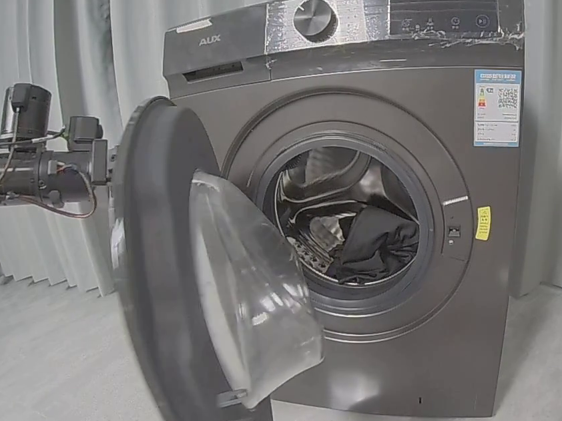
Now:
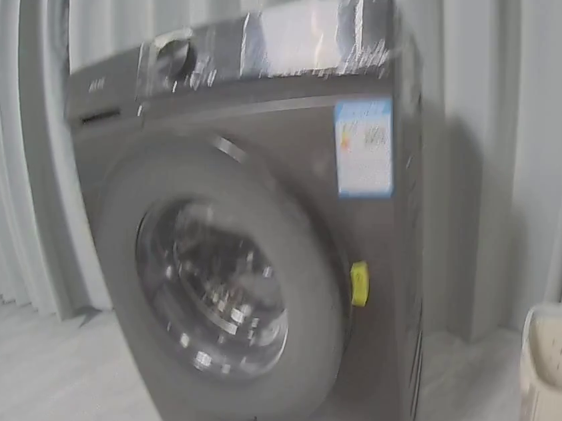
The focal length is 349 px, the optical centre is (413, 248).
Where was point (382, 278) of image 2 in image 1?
[499, 219]
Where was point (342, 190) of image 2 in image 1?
[477, 141]
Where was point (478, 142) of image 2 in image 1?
[535, 112]
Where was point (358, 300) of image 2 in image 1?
[481, 237]
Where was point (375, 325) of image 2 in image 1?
[486, 261]
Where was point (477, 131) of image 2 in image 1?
[534, 102]
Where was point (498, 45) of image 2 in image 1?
[550, 24]
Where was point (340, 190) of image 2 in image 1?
[475, 141]
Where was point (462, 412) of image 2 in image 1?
[524, 355]
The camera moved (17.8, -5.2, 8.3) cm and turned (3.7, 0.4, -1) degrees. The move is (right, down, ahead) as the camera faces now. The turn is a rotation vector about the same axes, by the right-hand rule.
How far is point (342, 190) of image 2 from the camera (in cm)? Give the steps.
Same point in image 1: (477, 141)
Lens distortion: small
With the camera's turn undone = (477, 141) rotated by (-3.7, -0.4, 1) degrees = (475, 166)
Parallax in x = 475 - 342 = 133 px
Pixels from centre = 475 - 413 = 62 px
Depth = (focal length × move right - pixels from centre × move ahead) / parallax = (349 × 17.8 - 62 × 8.3) / 133 = (6212.2 - 514.6) / 133 = 5697.6 / 133 = 42.8 cm
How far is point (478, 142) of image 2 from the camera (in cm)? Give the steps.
Same point in image 1: (535, 112)
Lens distortion: too large to triangulate
Estimated depth ≈ 90.9 cm
